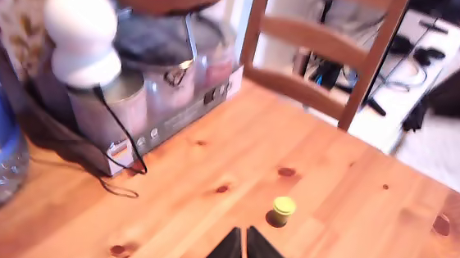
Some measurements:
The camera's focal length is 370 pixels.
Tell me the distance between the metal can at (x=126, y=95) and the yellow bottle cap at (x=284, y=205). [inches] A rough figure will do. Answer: 10
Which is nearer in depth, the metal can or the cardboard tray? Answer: metal can
